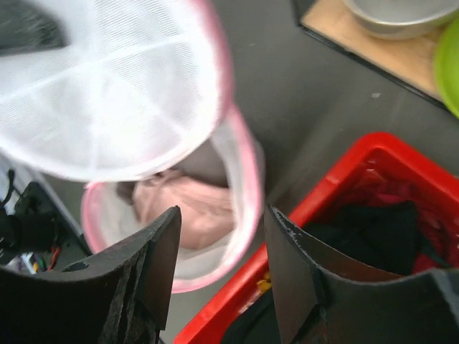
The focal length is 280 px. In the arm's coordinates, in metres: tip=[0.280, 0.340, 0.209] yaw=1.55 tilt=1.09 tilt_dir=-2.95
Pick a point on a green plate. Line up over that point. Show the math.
Green plate: pixel (447, 51)
Going straight down, the gripper lands at: (286, 219)
Offset right in the image ≈ 0.162 m
Offset up in the image ≈ 0.153 m
Image right, in the arm's axes = (cos(yaw), sin(yaw)) = (cos(1.55), sin(1.55)) = (0.021, 1.000)
Image up, in the arm's axes = (-sin(yaw), cos(yaw)) = (-1.000, 0.021)
Move = offset right · image right + offset up · image up = 0.162 · (0.021, 1.000) + 0.153 · (-1.000, 0.021) = (-0.150, 0.165) m
New position = tip + move = (0.280, 0.340) + (-0.150, 0.165) = (0.130, 0.505) m
Length of the move = √((-0.150)² + 0.165²) = 0.223 m
Lined up before moving (within 0.02 m)? 0.223 ≥ 0.02, so no
